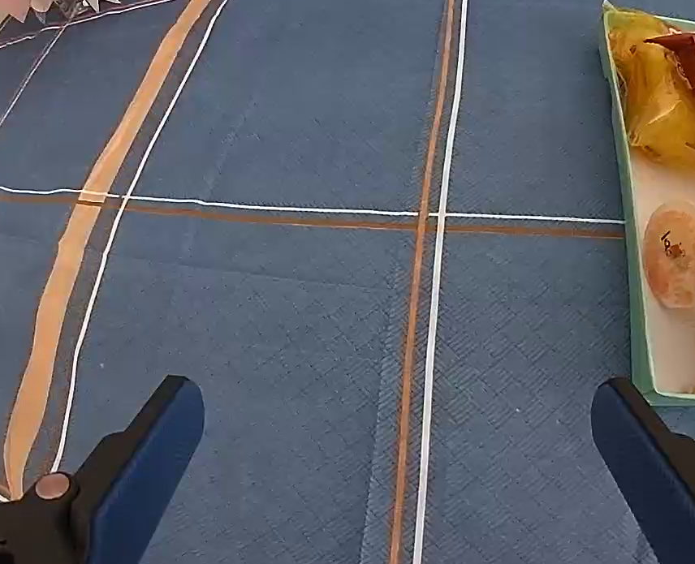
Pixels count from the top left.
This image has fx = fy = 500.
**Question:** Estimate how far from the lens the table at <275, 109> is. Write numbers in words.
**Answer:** Twelve inches

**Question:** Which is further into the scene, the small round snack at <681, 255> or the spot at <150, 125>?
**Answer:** The spot at <150, 125>

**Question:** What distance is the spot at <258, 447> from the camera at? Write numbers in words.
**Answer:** Nine inches

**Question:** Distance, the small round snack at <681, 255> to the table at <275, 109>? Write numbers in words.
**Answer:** Ten inches

